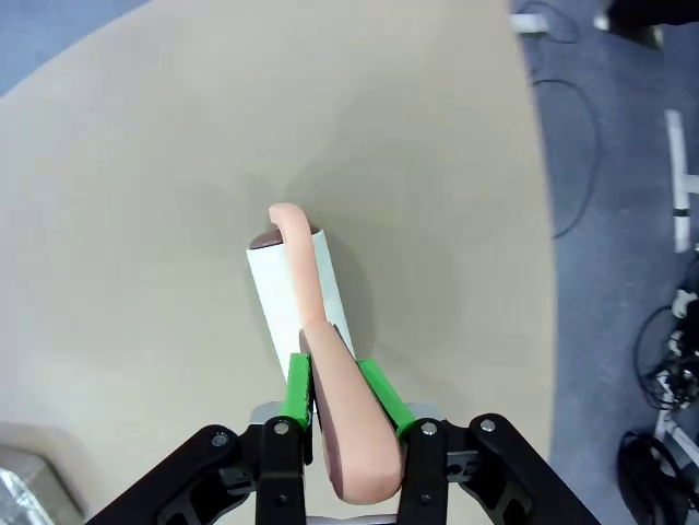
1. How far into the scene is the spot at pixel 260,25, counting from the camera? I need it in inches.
About 8.4 in
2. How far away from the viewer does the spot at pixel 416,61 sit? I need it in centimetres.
About 21.3 cm
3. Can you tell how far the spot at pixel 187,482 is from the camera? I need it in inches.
About 3.2 in
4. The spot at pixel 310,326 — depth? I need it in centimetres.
About 16.3 cm
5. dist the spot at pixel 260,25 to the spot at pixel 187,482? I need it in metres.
About 0.246 m
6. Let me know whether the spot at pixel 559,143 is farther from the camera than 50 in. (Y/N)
N
